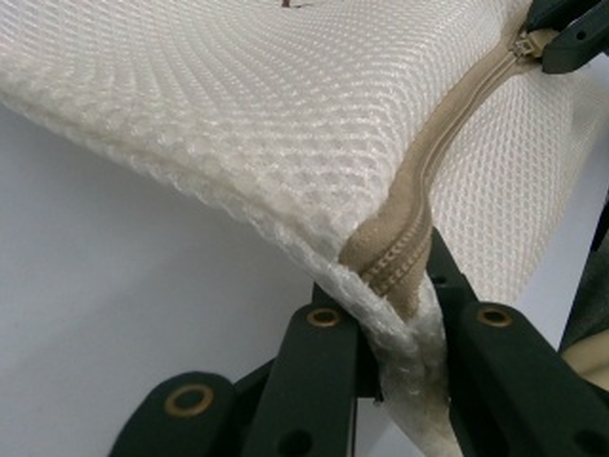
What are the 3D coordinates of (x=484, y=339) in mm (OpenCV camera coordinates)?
(26, 16, 58)

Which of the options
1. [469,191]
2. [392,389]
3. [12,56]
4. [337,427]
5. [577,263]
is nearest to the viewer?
[337,427]

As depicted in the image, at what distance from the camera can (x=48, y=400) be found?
0.087 metres

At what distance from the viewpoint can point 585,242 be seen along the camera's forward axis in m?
0.177

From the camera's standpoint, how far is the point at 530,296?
0.482 feet

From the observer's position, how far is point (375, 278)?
0.234ft

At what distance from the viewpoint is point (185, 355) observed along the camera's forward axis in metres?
0.099

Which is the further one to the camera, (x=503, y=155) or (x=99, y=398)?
(x=503, y=155)

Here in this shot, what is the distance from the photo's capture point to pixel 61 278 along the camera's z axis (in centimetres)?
9.8

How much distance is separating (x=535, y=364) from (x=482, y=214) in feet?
0.284

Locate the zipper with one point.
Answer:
[415, 202]

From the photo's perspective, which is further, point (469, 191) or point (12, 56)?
point (469, 191)

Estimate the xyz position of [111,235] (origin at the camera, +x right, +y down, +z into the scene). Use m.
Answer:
(-0.048, 0.002, 0.107)

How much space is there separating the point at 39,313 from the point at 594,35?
187mm

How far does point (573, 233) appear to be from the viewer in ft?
0.579

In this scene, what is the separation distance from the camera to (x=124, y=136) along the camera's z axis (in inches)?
3.36

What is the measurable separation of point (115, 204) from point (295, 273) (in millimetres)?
50

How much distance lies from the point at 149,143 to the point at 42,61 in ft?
0.128
